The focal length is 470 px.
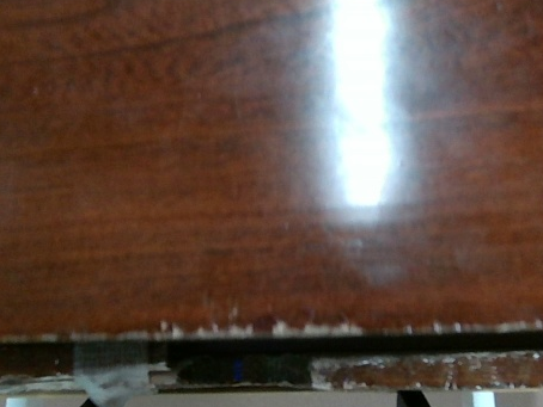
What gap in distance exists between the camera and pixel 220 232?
11.3 centimetres

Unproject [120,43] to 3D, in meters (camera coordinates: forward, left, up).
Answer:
(0.132, 0.042, 0.044)

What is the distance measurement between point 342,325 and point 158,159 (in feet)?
0.202

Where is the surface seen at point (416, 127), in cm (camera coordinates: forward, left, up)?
(11.9, -3.7, 1.9)

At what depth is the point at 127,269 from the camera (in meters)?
0.111

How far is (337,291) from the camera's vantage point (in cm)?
10.7

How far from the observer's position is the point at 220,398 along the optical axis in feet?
0.981

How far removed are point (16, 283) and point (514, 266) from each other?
0.119 metres

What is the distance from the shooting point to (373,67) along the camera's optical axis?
0.125 metres

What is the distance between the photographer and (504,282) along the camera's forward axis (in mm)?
105

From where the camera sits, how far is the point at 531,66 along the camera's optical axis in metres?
0.123

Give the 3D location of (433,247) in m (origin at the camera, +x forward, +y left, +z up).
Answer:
(0.108, -0.039, -0.011)

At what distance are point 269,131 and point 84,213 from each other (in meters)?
0.051

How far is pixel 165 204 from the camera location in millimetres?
116

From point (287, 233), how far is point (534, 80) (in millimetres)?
77

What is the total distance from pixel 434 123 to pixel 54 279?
0.102 meters

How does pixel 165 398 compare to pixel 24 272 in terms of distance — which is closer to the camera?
pixel 24 272

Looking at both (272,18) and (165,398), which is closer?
(272,18)

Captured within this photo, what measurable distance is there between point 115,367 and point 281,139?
0.072 meters

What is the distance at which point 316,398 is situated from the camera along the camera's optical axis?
295mm
